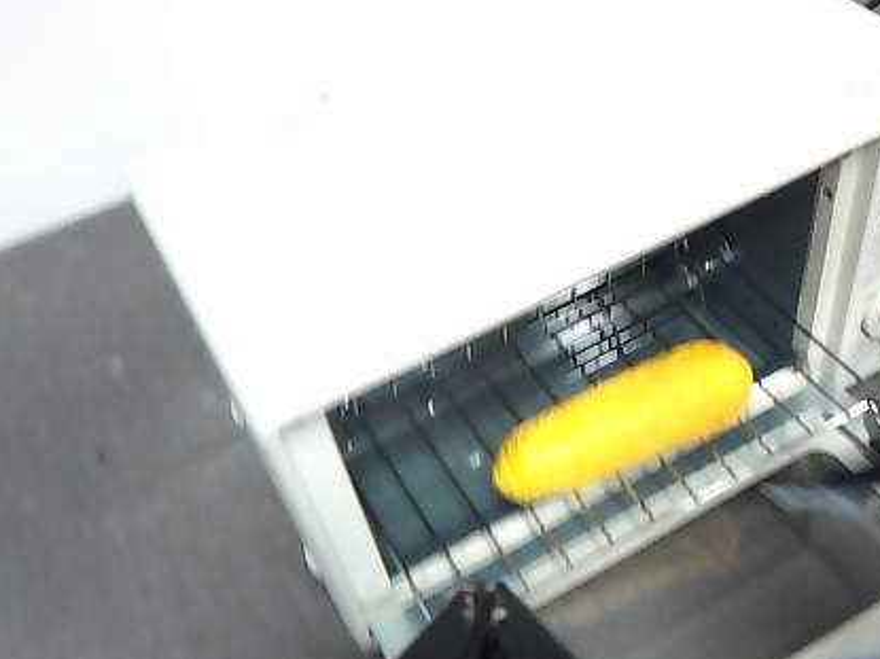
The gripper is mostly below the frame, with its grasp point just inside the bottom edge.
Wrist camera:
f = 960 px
the corn sideways distance from gripper ... 6.3 centimeters to the right
Cam-frame fingertip up/down to face the oven ... Up
fingertip approach offset of the oven ... 34.4 centimeters
side offset from the jaws to the oven ... 2.6 centimeters to the left
